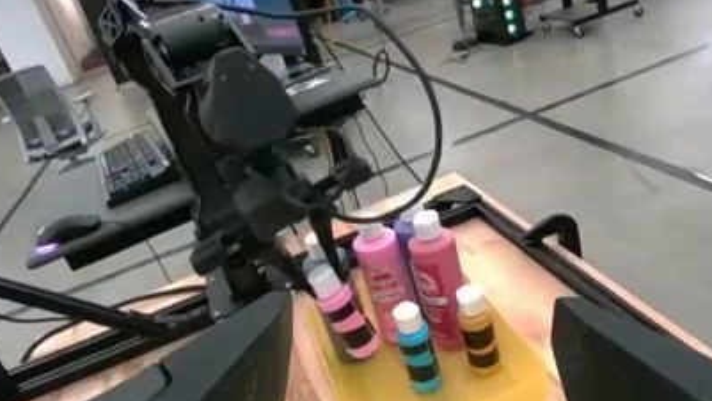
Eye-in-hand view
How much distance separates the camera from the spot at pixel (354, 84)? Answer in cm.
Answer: 125.8 cm
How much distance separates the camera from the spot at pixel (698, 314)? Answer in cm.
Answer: 178.0 cm
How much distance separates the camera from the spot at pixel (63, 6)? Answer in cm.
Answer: 541.0 cm
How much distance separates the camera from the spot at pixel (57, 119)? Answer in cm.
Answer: 409.5 cm
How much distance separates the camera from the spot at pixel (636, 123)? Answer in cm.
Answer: 307.1 cm
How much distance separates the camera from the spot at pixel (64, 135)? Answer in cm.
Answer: 413.5 cm
